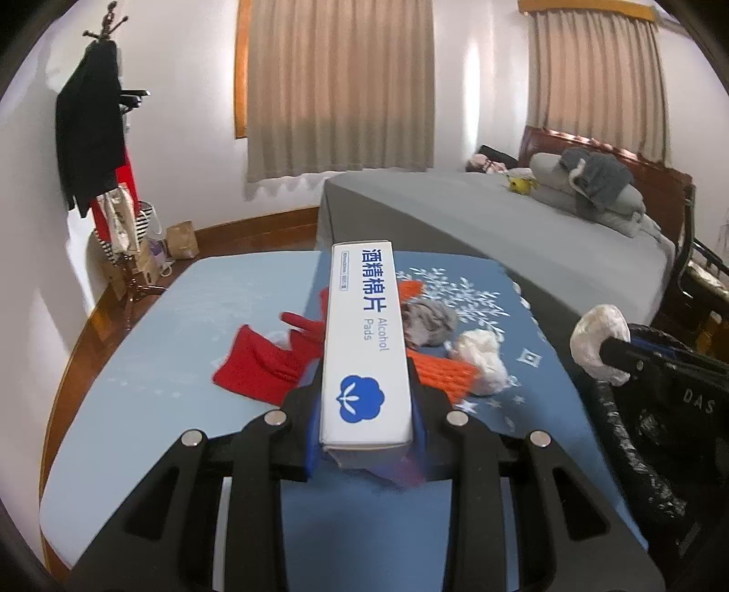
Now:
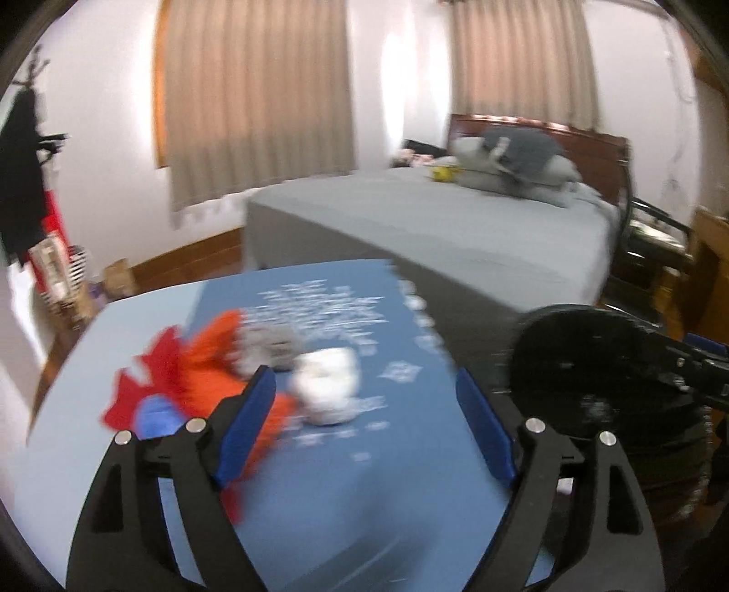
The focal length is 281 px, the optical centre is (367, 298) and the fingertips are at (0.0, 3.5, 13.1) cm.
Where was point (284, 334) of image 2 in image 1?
[442, 311]
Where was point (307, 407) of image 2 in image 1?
[475, 377]
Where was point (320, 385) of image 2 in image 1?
[488, 359]
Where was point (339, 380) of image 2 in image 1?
[497, 357]
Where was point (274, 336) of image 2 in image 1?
[435, 311]
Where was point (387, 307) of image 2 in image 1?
[505, 303]
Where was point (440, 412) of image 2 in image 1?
[563, 396]
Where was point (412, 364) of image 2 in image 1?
[534, 354]
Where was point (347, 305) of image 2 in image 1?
[470, 296]
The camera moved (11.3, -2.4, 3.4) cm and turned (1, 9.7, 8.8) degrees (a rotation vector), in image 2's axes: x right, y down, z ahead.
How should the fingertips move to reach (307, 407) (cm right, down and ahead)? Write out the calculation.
In image 1: (475, 377)
Lens distortion: too large to triangulate
Depth ≈ 20.9 cm
Right of the camera ≈ -4.8 cm
Down from the camera ≈ 8.7 cm
Offset = (right, down, depth) - fingertips = (-4.8, 8.7, 20.9) - (0.0, 3.5, 13.1) = (-4.8, 5.2, 7.8) cm
Would the fingertips close on that exact spot? no
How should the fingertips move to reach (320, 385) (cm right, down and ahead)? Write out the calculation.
In image 1: (488, 359)
Lens distortion: too large to triangulate
Depth ≈ 21.5 cm
Right of the camera ≈ -3.7 cm
Down from the camera ≈ 6.9 cm
Offset = (right, down, depth) - fingertips = (-3.7, 6.9, 21.5) - (0.0, 3.5, 13.1) = (-3.7, 3.4, 8.4) cm
Would the fingertips close on that exact spot? no
